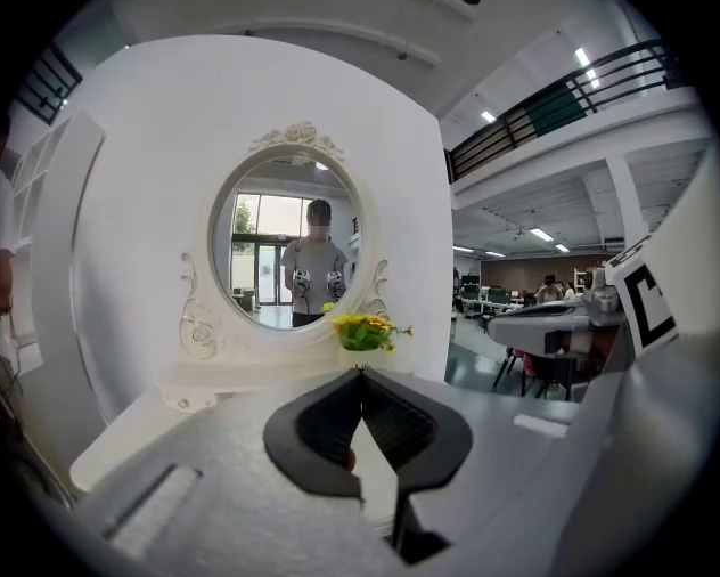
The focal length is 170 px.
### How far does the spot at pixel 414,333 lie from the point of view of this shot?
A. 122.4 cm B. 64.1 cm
B.

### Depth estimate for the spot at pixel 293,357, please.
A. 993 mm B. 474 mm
B.

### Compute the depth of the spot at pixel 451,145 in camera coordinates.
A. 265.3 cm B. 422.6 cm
A.

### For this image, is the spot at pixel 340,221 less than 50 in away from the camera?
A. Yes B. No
A.

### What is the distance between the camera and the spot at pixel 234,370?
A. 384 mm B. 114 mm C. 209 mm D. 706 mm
A.

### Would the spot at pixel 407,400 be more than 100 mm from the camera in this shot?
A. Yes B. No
B.

